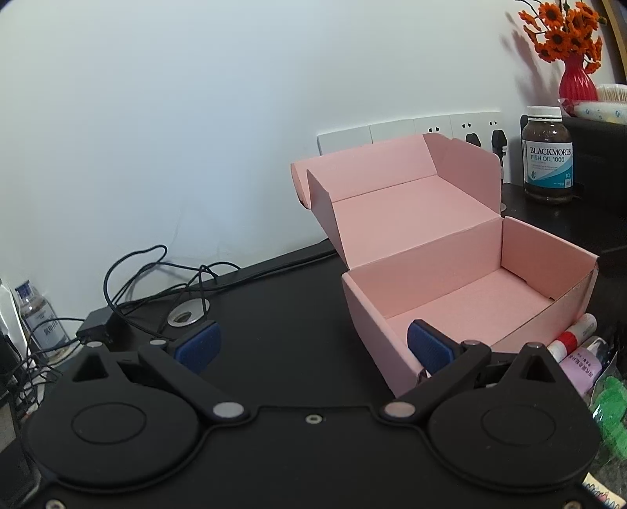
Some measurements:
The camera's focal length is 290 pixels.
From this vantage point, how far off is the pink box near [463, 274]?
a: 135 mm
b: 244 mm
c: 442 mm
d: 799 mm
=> b
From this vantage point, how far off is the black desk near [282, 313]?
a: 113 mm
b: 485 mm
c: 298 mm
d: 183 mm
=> c
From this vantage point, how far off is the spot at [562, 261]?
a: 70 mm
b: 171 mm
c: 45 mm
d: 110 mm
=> b
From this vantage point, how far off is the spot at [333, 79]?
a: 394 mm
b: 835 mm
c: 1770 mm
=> a
